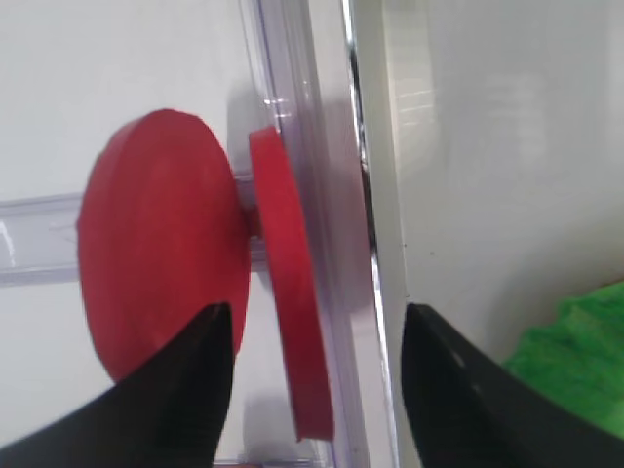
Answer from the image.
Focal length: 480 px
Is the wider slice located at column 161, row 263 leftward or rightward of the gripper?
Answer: left
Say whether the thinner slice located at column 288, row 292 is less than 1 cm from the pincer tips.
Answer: no
